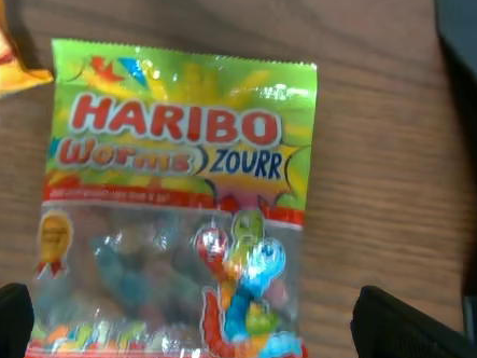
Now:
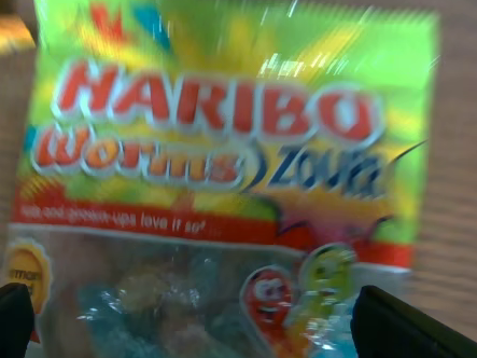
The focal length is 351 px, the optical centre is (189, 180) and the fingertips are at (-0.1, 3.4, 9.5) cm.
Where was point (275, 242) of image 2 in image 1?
[213, 207]
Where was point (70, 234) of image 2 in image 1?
[83, 206]
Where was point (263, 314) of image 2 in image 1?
[208, 254]
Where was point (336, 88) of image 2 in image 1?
[253, 111]
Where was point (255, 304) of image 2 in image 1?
[203, 248]
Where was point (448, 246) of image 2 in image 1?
[333, 213]
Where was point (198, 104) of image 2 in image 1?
[165, 122]
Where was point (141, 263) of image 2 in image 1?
[129, 222]
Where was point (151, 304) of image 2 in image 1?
[136, 248]
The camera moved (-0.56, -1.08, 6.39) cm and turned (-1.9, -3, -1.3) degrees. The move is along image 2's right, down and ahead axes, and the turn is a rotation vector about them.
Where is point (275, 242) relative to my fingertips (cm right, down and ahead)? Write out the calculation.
In image 1: (213, 207)
Lens distortion: small
Without the rotation = (213, 207) rotated by (1.9, 3, 1.3) degrees = (231, 196)
Disparity in y = 196 - 242 = -46 px
Pixels from centre = 196 - 180 = 16 px
Depth = (focal length · move down - pixels from centre · move ahead) / disparity = (351 · (-1.08) - 16 · 6.39) / (-46) = (-379.08 - 102.24) / (-46) = -481.32 / (-46) = 10.5 cm
Right of the camera = (x - centre x) · depth / focal length = (275 - 189) · 10.5 / 351 = 2.6 cm
Down from the camera = (y - centre y) · depth / focal length = (242 - 180) · 10.5 / 351 = 1.9 cm
From the fingertips = (right, down, depth) - fingertips = (2.6, 1.9, 10.5) - (-0.1, 3.4, 9.5) = (2.7, -1.5, 1.0) cm
If I closed now, would that point be between the fingertips? no
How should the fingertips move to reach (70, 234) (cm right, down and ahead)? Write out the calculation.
In image 1: (83, 206)
Lens distortion: small
Without the rotation = (83, 206) rotated by (1.9, 3, 1.3) degrees = (103, 192)
Disparity in y = 192 - 234 = -42 px
Pixels from centre = 192 - 180 = 12 px
Depth = (focal length · move down - pixels from centre · move ahead) / disparity = (351 · (-1.08) - 12 · 6.39) / (-42) = (-379.08 - 76.68) / (-42) = -455.76 / (-42) = 10.9 cm
Right of the camera = (x - centre x) · depth / focal length = (70 - 189) · 10.9 / 351 = -3.7 cm
Down from the camera = (y - centre y) · depth / focal length = (234 - 180) · 10.9 / 351 = 1.7 cm
From the fingertips = (right, down, depth) - fingertips = (-3.7, 1.7, 10.9) - (-0.1, 3.4, 9.5) = (-3.6, -1.7, 1.4) cm
If I closed now, would that point be between the fingertips? no
